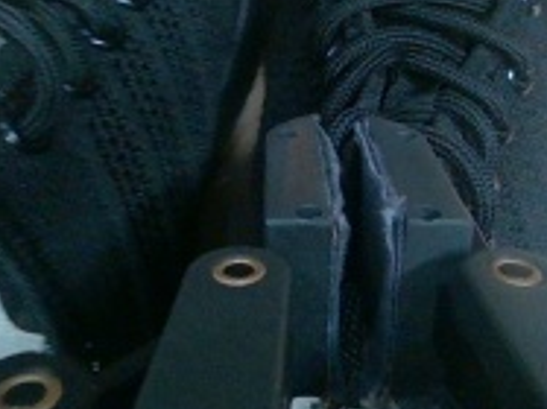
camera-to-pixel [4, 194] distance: 12.6 cm
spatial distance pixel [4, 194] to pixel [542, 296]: 10.1 cm
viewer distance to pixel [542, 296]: 7.0 cm
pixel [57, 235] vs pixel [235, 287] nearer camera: pixel [235, 287]
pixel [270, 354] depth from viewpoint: 6.2 cm
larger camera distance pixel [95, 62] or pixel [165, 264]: pixel [165, 264]
